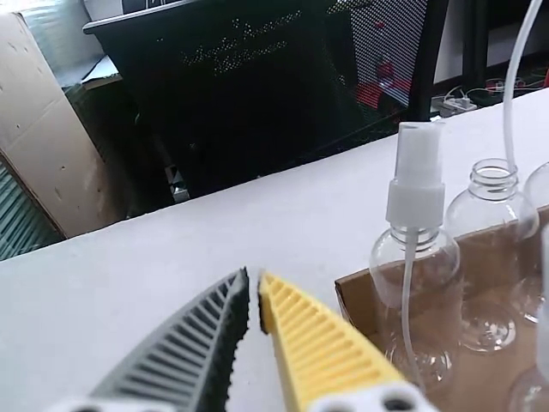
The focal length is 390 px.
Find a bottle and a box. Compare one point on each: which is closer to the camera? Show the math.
Bottle: at (414, 259), depth: about 17.5 cm
Box: at (48, 152), depth: about 112.1 cm
Compare the depths: 17.5 < 112.1
Closer: bottle
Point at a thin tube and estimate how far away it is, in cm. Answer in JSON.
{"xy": [413, 232], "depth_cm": 17.0}
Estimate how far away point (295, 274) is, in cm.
32.4
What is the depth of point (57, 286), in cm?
40.1
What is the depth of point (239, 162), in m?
0.687
